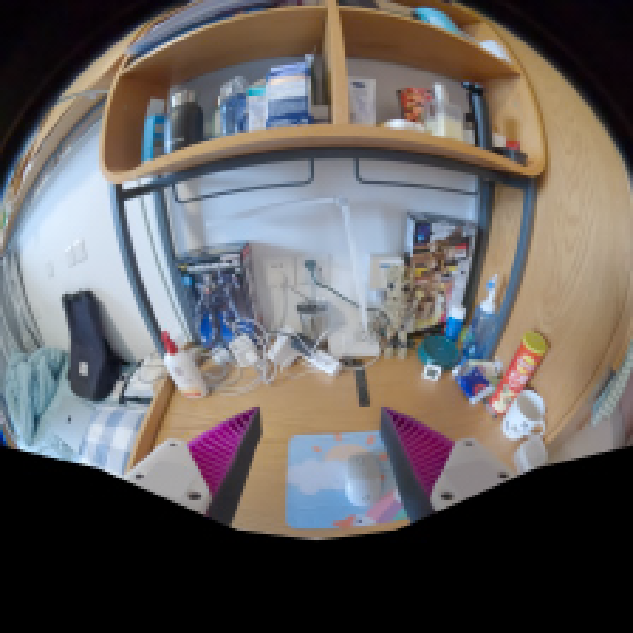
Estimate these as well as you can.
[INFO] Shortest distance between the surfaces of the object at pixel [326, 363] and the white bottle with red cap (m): 0.271m
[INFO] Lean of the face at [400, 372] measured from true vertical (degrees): 90°
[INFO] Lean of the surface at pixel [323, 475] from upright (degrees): 89°
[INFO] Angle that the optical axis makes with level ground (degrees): 34°
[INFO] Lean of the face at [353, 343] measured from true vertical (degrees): 88°
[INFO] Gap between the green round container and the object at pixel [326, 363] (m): 0.219m
